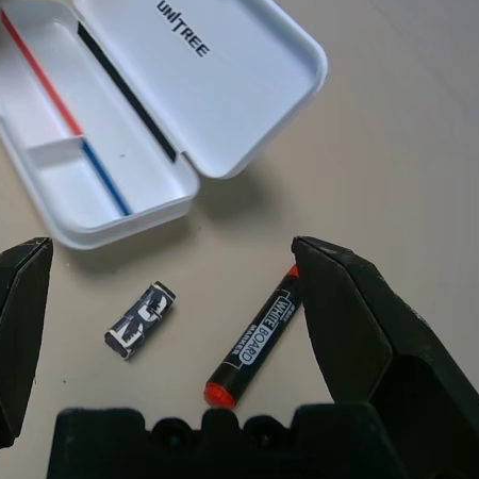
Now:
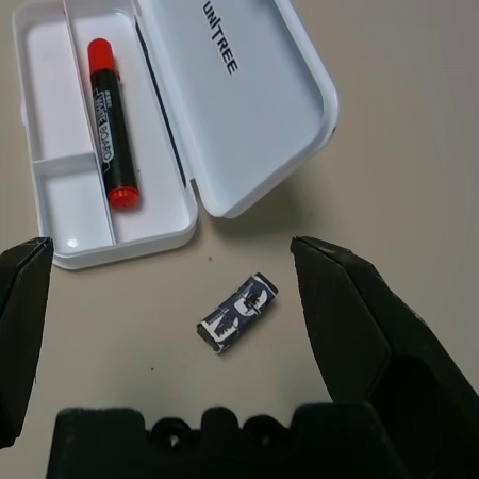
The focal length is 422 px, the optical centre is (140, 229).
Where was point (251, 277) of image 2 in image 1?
[151, 285]
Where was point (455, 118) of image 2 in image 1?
[302, 148]
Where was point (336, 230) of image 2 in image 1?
[220, 241]
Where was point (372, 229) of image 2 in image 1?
[247, 239]
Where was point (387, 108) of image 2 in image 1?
hidden
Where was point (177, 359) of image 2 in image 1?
[88, 368]
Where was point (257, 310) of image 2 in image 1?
[158, 315]
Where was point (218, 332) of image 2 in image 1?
[125, 338]
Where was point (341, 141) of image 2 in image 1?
hidden
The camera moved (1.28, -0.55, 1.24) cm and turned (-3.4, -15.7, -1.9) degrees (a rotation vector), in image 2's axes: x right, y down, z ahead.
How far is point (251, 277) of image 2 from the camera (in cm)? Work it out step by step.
Match in image 1: (151, 285)
Lens distortion: small
Without the rotation = (151, 285) rotated by (3.4, 15.7, 1.9) degrees = (269, 264)
Disparity in x = 269 - 251 = 18 px
Pixels from centre = 269 - 140 = 129 px
Depth = (focal length * move right - pixels from centre * move ahead) / disparity = (422 * 1.28 - 129 * 1.24) / 18 = (540.16 - 159.96) / 18 = 380.2 / 18 = 21.1 cm
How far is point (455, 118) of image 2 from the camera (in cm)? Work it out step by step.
Match in image 1: (302, 148)
Lens distortion: small
Without the rotation = (302, 148) rotated by (3.4, 15.7, 1.9) degrees = (462, 114)
Disparity in x = 462 - 455 = 7 px, too small to triangulate
Depth by eye ~ 26.7 cm
